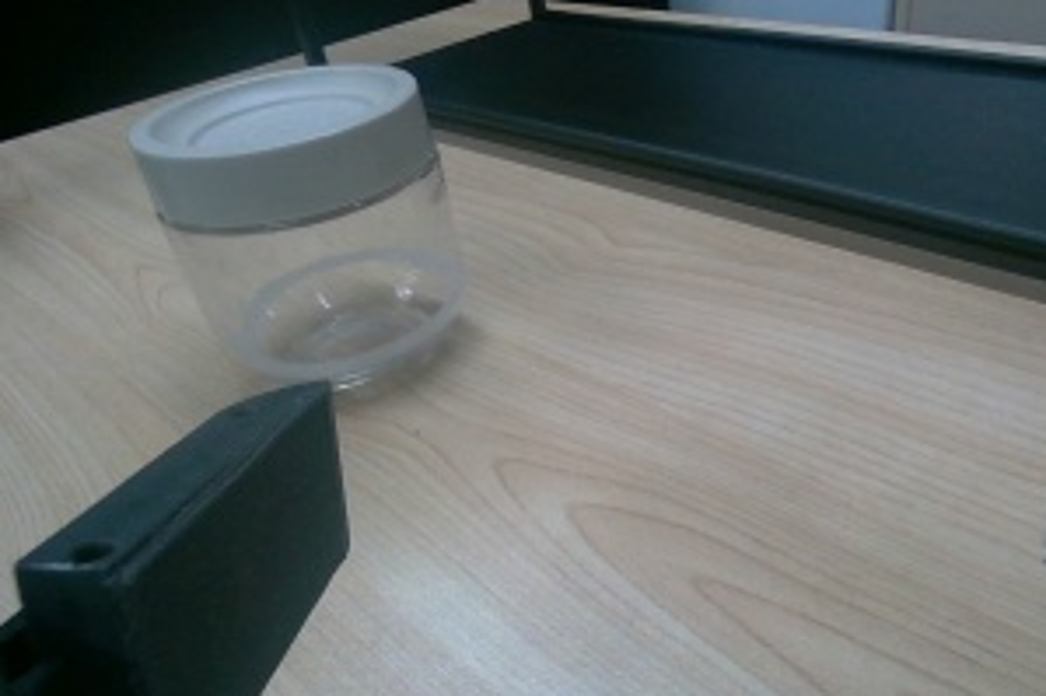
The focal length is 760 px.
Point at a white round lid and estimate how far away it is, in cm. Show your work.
Location: (288, 145)
Edge pixels: (147, 181), (422, 113)
Size in pixels = sqrt((422 - 147)^2 + (181 - 113)^2) = 283 px
True size: about 7.2 cm
Distance from the camera = focal length * true size / size in pixels = 760 * 7.2 / 283 = 19.3 cm
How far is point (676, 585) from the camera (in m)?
0.173
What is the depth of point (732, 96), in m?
0.406
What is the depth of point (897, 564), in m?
0.172
